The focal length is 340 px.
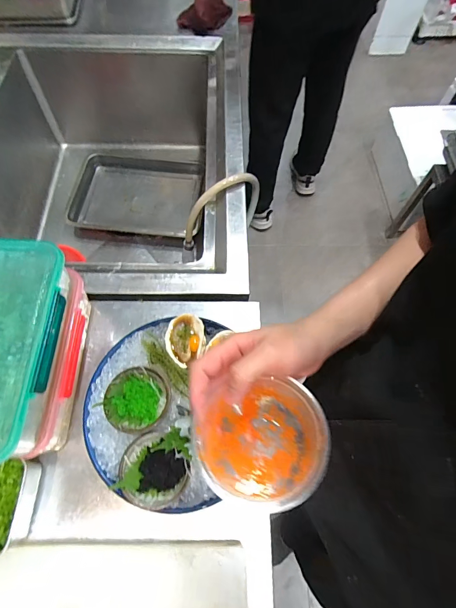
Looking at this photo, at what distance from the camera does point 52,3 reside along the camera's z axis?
0.854m

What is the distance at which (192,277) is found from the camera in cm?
59.3

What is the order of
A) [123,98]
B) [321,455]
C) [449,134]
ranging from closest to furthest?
[321,455]
[123,98]
[449,134]

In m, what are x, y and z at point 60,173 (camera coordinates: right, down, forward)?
(-0.515, -0.403, 1.058)

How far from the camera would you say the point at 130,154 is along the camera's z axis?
42.31 inches

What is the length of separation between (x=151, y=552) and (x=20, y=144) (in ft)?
3.632

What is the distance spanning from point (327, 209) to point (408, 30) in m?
1.511

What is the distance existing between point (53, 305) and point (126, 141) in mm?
902

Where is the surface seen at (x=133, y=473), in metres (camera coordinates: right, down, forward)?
(-0.107, 0.192, 0.388)

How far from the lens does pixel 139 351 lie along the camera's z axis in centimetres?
47.3

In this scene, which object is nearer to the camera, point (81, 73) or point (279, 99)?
point (81, 73)

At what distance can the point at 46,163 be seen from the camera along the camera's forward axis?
1074 millimetres

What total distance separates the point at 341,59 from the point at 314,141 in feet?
1.199

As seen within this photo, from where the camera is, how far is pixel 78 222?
38.54 inches

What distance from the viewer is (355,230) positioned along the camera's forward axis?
163.0cm

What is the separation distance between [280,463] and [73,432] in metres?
0.326

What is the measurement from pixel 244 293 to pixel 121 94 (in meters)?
0.788

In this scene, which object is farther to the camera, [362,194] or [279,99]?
[362,194]

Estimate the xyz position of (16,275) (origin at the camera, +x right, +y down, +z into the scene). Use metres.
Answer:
(-0.249, -0.034, 0.404)

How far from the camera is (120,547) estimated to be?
1.392 feet

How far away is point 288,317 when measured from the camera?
1483 millimetres

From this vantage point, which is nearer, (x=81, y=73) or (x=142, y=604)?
(x=142, y=604)

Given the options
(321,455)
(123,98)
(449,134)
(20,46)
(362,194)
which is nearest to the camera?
(321,455)
